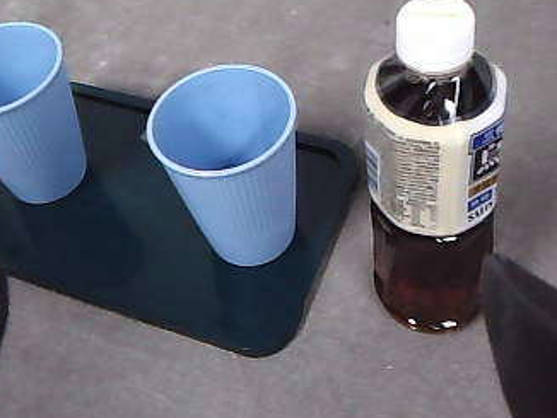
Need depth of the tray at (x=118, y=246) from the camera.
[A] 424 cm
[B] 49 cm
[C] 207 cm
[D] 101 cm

[B] 49 cm

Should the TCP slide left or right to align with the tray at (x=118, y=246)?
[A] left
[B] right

[A] left

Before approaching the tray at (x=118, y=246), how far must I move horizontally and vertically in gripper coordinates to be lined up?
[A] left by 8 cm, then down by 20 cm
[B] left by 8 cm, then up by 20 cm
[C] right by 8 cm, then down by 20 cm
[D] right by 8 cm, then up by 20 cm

[A] left by 8 cm, then down by 20 cm

